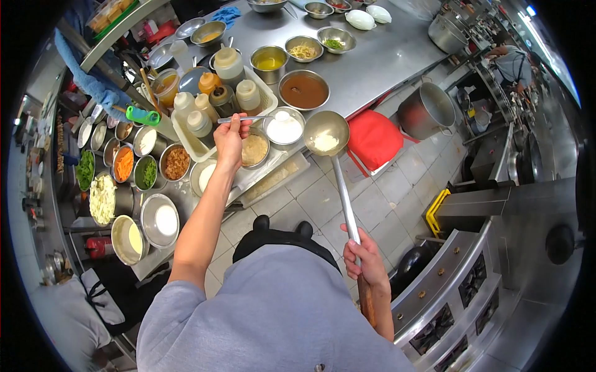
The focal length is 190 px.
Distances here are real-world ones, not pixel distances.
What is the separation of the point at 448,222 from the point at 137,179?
77.16 inches

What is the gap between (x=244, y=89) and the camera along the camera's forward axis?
1.464ft

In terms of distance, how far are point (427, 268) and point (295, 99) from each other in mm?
1197

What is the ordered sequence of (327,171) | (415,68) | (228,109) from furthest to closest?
(327,171), (415,68), (228,109)

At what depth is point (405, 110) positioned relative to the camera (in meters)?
1.069

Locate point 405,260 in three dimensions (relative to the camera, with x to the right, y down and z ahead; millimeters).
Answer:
(857, 592, 1293)

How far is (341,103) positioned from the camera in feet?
2.177

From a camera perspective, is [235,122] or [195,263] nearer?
[195,263]

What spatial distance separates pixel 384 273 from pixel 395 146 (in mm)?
957

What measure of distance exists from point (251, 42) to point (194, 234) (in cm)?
77.1

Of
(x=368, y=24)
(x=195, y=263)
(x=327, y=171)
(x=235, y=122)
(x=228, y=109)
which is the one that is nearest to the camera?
(x=195, y=263)

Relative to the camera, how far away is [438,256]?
0.925m

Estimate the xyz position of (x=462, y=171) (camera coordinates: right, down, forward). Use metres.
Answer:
(1.834, -0.177, 1.562)

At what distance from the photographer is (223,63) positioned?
0.377 m

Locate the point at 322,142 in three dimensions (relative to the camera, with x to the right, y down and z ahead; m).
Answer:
(0.061, -0.122, 0.512)

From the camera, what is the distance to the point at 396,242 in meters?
1.477

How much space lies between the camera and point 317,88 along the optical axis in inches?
23.04

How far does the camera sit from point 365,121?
1.088 metres

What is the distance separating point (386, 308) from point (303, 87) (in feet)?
2.251

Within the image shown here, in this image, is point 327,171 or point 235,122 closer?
point 235,122

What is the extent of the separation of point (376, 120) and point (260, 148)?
0.888 meters

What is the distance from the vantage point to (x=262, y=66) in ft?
2.071
